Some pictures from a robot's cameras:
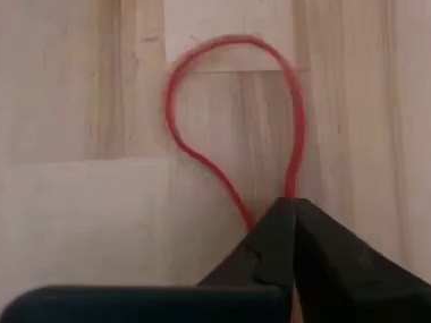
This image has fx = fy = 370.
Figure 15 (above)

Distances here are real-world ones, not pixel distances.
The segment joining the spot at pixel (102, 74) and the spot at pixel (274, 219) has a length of 6.7 cm.
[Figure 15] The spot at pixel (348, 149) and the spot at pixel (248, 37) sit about 4.6 cm from each other.
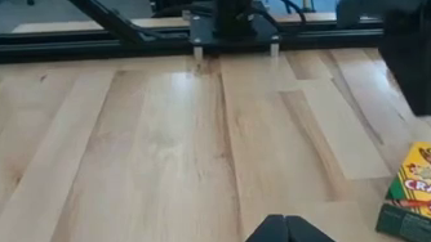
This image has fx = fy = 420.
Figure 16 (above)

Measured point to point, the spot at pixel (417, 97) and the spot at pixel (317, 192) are 12.2 cm apart.
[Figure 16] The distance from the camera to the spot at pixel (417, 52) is 33.7 cm.
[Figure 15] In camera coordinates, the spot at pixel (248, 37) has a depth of 11.3 cm.
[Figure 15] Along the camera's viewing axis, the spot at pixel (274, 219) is 8.6 cm out.
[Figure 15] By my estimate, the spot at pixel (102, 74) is 11.3 cm from the camera.
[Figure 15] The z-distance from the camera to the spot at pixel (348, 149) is 10.8 cm.
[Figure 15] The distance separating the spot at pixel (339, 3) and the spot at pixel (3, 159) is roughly 11.1 cm.
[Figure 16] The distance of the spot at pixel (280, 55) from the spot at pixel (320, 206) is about 32.4 cm.
